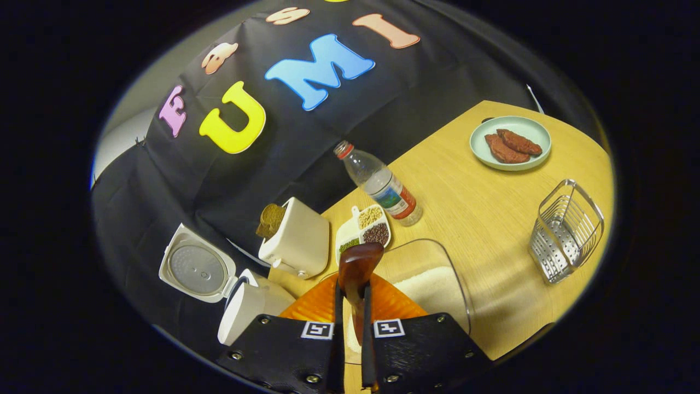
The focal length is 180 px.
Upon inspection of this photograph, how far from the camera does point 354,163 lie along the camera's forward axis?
0.926 feet

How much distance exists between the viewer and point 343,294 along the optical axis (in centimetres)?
10.8

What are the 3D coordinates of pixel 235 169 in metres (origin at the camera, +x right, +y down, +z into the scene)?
(-0.570, -0.158, 0.723)

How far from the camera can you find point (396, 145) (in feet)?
2.300

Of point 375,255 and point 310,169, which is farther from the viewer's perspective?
point 310,169

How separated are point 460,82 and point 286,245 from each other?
3.137 ft

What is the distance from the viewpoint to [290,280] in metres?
0.539

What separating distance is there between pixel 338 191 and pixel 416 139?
444 millimetres

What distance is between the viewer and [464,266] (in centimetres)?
21.4

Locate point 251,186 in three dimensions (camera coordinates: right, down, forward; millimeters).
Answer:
(-492, -63, 776)

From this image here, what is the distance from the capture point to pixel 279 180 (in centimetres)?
77.3

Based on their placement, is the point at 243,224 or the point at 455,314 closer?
the point at 455,314

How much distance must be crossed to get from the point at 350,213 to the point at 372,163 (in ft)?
0.992

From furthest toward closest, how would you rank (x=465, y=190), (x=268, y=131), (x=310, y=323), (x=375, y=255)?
(x=268, y=131) > (x=465, y=190) > (x=375, y=255) > (x=310, y=323)

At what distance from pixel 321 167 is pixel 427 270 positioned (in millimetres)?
633

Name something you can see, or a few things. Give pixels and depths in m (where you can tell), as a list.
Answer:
- wire chopstick holder (566, 230)
- wooden table (481, 213): 0.249 m
- clear glass dish (437, 257)
- white toaster (295, 238): 0.425 m
- cooker (246, 312): 0.216 m
- plastic bottle (382, 186): 0.300 m

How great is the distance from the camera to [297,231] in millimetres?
447

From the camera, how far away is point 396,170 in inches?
22.16
